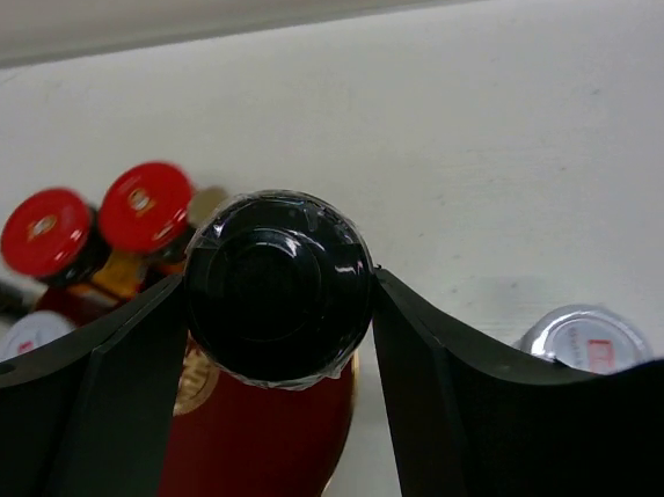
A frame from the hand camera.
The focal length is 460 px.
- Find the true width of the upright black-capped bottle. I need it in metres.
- 0.054 m.
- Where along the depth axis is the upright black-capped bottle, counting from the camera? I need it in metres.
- 0.127 m.
